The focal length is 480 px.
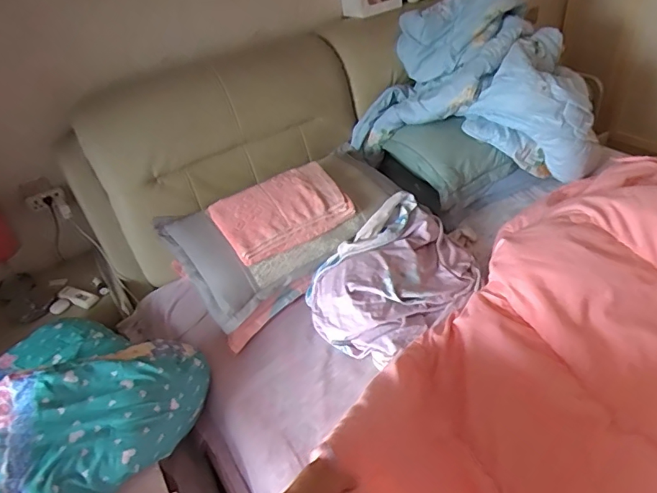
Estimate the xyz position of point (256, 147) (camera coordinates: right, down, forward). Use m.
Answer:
(-0.227, -0.311, 1.516)

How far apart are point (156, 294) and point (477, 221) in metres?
1.061

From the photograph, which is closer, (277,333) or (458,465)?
(458,465)

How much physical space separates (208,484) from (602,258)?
112.1 cm

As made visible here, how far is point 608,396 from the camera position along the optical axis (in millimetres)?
1016

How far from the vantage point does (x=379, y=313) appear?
122.8 centimetres

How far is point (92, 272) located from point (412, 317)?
113.2cm

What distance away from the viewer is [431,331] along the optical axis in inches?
45.72

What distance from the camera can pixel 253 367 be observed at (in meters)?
1.256

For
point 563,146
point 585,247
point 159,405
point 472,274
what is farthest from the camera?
point 563,146

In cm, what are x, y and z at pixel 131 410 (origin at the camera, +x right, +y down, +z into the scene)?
(-41.3, 34.2, 101.2)

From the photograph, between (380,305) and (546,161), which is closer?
(380,305)

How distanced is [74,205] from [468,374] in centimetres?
128.7

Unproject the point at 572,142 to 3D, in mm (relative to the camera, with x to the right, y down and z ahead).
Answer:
(786, -335, 1555)

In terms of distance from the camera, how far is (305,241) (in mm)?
1315

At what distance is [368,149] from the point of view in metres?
1.684

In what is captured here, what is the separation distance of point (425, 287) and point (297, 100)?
761 millimetres

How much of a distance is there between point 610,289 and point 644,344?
0.144 m

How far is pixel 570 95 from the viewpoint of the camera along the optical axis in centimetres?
150.9

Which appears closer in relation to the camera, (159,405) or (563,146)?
(159,405)

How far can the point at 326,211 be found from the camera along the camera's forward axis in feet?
4.358

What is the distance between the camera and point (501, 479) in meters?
0.929

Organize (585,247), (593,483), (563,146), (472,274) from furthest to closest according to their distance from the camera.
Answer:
(563,146)
(472,274)
(585,247)
(593,483)
